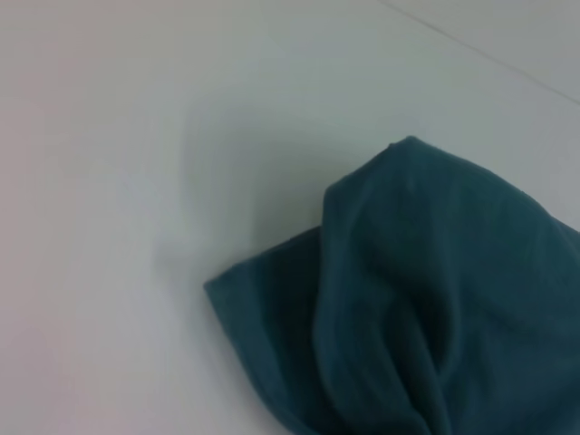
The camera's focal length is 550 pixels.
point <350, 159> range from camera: 26.5 cm
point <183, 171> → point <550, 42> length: 37.3 cm
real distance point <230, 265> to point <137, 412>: 6.1 cm
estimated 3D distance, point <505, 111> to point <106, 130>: 26.3 cm
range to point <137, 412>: 16.5 cm
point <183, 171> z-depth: 21.3 cm
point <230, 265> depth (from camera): 20.4 cm
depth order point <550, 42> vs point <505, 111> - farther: point <550, 42>
